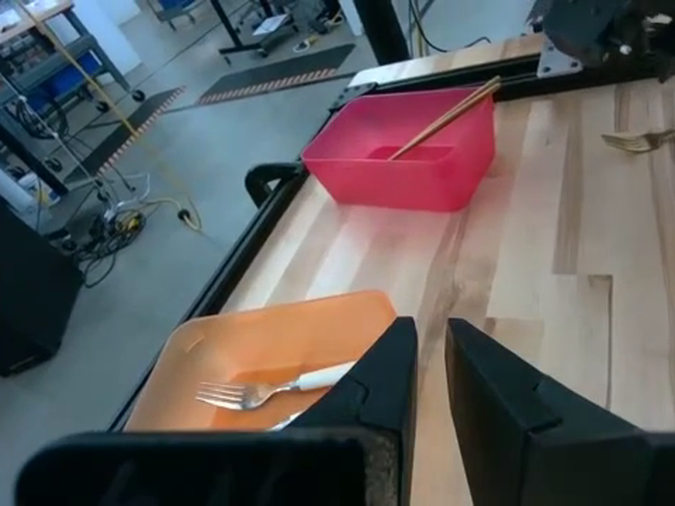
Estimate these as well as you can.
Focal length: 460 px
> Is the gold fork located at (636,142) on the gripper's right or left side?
right
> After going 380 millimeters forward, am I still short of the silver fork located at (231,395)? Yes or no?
no
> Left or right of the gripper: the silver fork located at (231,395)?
left
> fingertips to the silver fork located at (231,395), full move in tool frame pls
13.8 centimeters to the left / 17.3 centimeters down / 20.7 centimeters forward
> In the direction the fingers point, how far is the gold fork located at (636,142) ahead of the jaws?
33.7 centimeters
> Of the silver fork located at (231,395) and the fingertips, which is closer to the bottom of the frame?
the silver fork located at (231,395)
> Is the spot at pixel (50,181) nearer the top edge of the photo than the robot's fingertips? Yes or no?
yes
